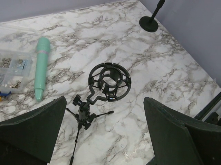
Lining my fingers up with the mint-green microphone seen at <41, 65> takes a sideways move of 22.5 centimetres to the left.
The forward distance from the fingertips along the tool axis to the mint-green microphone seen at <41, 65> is 25.2 centimetres.
